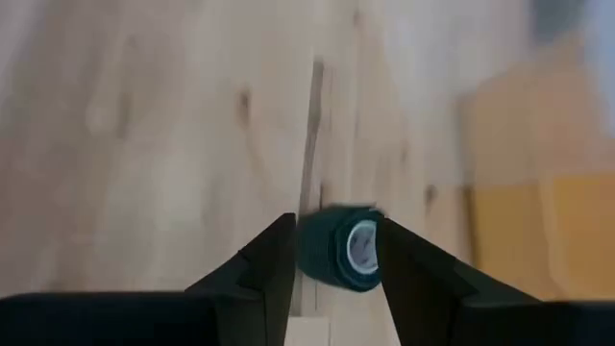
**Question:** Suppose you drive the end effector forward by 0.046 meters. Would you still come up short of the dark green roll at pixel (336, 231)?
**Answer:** Yep

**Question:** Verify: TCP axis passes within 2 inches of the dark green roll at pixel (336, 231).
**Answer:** Yep

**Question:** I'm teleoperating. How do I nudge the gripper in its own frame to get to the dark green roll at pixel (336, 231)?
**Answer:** 0.005 meters right, 0.038 meters down and 0.061 meters forward

